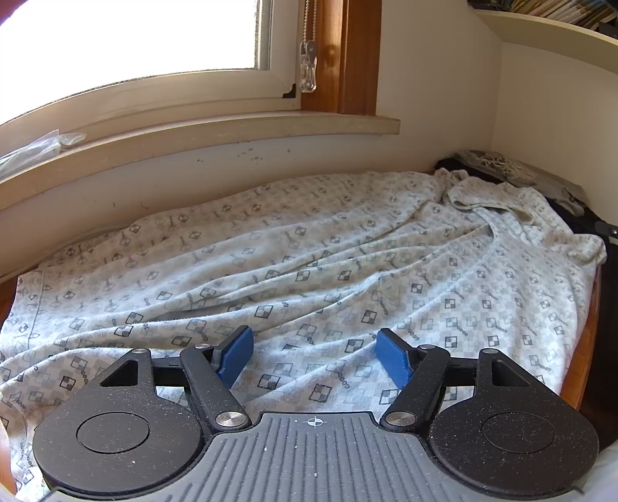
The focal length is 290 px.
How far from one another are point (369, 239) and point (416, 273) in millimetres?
72

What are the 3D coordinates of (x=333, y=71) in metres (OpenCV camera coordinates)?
(0.025, -0.285, 0.370)

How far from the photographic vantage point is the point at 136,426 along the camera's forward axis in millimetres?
49

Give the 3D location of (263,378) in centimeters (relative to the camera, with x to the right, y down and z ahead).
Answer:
(-2.7, 5.8, 13.4)

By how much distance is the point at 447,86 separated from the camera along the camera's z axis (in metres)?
0.514

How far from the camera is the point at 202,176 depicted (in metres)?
0.318

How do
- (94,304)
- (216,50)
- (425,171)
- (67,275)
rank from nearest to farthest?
(94,304)
(67,275)
(216,50)
(425,171)

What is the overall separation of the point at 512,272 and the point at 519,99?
2.564 ft

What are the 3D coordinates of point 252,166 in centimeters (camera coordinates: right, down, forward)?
(-8.2, -12.1, 35.4)

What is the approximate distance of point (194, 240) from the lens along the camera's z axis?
0.256 metres

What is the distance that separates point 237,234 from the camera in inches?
10.59

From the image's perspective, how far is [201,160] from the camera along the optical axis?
1.011 ft

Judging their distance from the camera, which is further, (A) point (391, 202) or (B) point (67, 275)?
(A) point (391, 202)

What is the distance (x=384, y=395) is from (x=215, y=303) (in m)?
0.122

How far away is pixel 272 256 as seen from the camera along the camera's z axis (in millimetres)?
241

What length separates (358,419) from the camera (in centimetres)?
6.0

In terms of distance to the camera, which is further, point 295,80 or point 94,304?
point 295,80

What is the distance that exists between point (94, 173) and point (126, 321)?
175mm

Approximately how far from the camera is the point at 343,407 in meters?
0.120

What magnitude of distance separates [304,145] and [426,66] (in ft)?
1.085

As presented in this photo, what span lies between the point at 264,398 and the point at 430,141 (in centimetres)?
60.6

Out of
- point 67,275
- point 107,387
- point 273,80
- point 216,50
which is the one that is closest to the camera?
point 107,387

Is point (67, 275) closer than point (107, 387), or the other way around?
point (107, 387)
